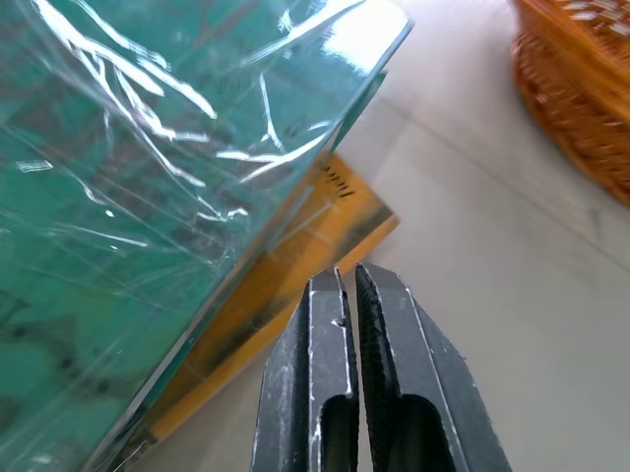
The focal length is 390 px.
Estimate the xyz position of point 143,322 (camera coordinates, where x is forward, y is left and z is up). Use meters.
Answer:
(0.098, 0.042, -0.022)

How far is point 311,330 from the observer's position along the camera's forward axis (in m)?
0.069

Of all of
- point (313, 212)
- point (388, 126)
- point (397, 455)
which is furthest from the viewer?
point (388, 126)

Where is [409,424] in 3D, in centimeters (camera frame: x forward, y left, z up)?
(6.2, -1.6, -3.1)

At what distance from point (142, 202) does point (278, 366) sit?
0.068m

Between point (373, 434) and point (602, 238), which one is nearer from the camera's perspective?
point (373, 434)

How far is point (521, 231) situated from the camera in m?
0.207

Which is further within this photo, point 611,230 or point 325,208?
point 611,230

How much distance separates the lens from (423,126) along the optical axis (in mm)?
222

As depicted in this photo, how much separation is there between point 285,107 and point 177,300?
73 millimetres

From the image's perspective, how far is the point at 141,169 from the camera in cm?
11.2

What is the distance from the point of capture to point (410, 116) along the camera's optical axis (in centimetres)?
22.2

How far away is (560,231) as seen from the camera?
216mm

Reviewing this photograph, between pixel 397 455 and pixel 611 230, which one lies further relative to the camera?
pixel 611 230

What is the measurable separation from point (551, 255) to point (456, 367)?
0.578 ft

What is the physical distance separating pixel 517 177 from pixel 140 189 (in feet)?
0.672

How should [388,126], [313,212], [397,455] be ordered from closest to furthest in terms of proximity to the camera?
[397,455] → [313,212] → [388,126]

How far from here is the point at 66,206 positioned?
0.104 m

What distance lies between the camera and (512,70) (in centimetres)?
26.7

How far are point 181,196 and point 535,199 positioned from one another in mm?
199

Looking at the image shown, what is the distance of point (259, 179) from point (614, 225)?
22.7 cm

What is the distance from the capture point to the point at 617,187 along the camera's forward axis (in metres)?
0.222

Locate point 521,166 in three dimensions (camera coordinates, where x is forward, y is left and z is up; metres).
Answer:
(0.230, -0.126, 0.041)
